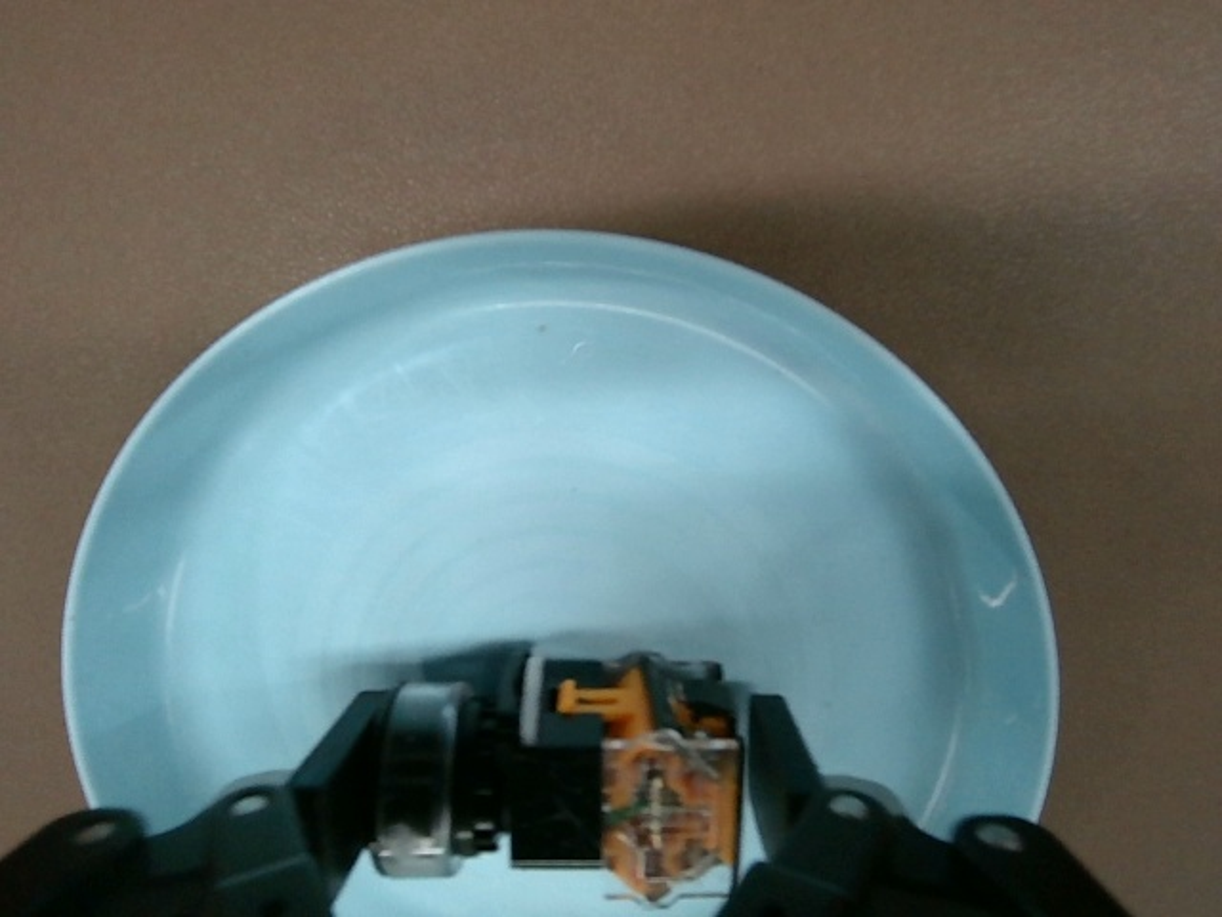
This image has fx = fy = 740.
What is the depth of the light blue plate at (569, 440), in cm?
13.0
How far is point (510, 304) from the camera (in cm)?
13.1
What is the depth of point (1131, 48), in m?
0.127
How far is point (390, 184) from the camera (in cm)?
13.5
